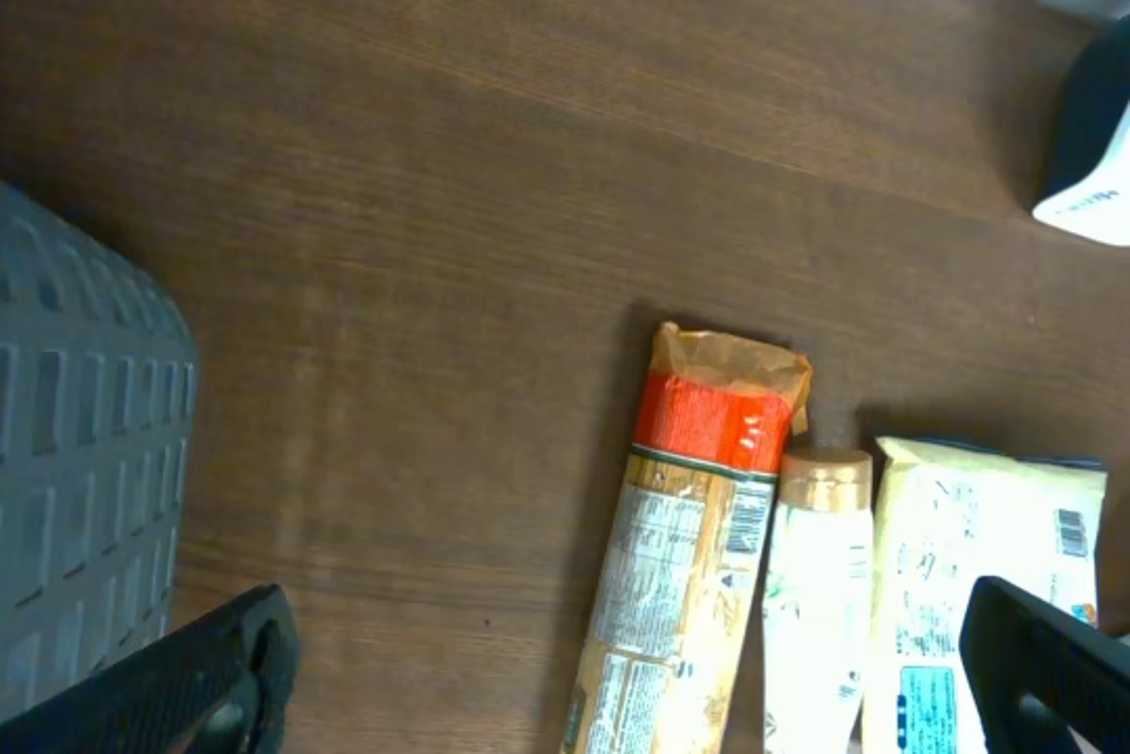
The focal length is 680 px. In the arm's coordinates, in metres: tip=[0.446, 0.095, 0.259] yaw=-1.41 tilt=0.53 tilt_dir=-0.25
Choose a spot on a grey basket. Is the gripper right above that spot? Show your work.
Grey basket: at (80, 375)
Going straight down, the gripper lands at: (515, 453)
Error right in the image ≈ -0.130 m
Error up in the image ≈ 0.035 m
Image right, in the arm's axes = (cos(yaw), sin(yaw)) = (cos(-1.41), sin(-1.41)) = (0.160, -0.987)
Image up, in the arm's axes = (-sin(yaw), cos(yaw)) = (0.987, 0.160)
Move = error right × image right + error up × image up = -0.130 × (0.160, -0.987) + 0.035 × (0.987, 0.160) = (0.014, 0.134) m
Goal = tip + move = (0.446, 0.095) + (0.014, 0.134) = (0.460, 0.229) m
Distance to move = √(0.014² + 0.134²) = 0.135 m
Lined up (within 0.02 m)? 0.135 ≥ 0.02, so no
